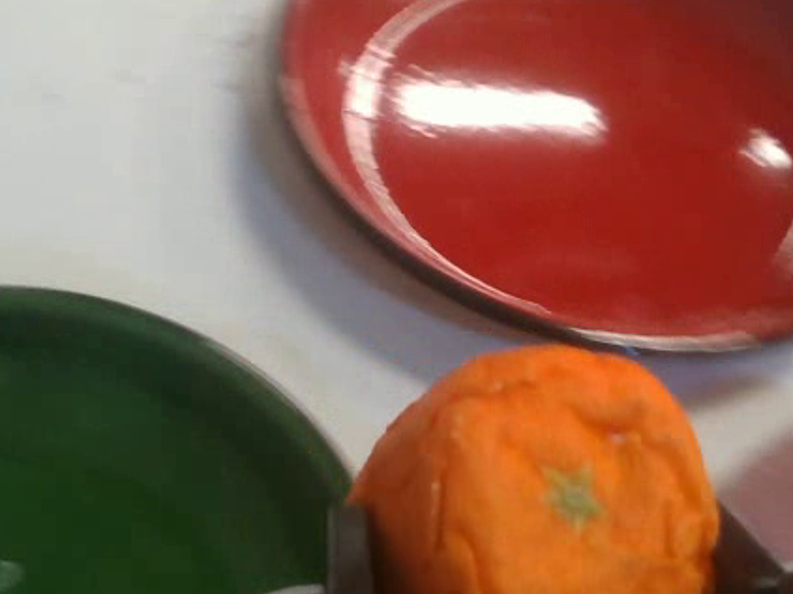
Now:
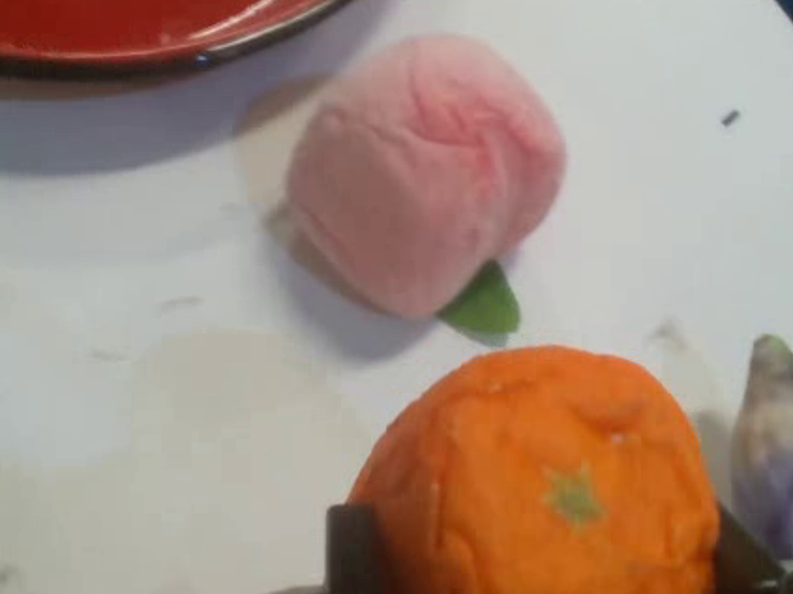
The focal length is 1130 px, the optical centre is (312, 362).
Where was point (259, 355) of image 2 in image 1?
out of view
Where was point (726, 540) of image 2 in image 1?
on the gripper
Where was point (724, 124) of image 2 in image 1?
out of view
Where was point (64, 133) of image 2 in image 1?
hidden
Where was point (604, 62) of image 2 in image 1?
out of view
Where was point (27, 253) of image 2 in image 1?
hidden
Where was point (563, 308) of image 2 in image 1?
out of view
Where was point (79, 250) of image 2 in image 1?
hidden
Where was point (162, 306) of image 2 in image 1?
hidden
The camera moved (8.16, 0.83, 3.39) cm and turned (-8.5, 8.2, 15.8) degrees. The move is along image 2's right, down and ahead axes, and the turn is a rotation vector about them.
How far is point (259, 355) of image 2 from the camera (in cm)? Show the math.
Match in image 1: out of view, so can't triangulate
Estimated depth: about 31.1 cm
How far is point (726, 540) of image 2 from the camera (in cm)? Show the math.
Match in image 1: it moves with the camera, so can't triangulate
Estimated depth: about 15.9 cm
